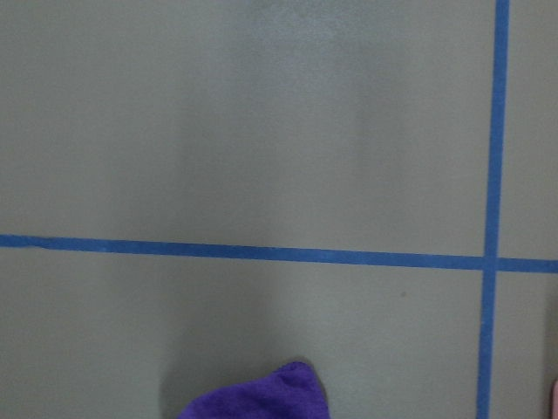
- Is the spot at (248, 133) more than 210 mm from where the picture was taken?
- Yes.
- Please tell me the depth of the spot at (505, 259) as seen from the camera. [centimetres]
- 29.7 cm.
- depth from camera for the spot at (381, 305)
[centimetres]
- 30.1 cm.
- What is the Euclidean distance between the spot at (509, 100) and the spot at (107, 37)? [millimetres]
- 303 mm.
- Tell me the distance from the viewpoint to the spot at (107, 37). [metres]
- 0.305 m.
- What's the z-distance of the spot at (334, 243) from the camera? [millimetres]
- 302 mm.
